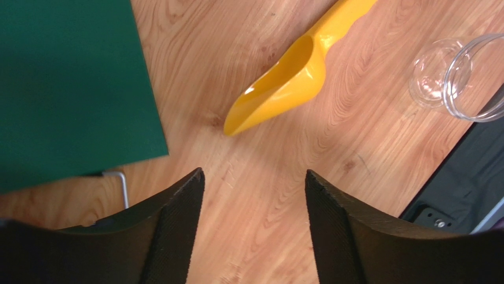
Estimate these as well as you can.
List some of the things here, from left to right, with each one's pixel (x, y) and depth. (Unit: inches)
1. dark green board: [76, 98], 9.5 in
2. yellow plastic scoop: [299, 75], 8.5 in
3. clear glass cup: [463, 77], 11.8 in

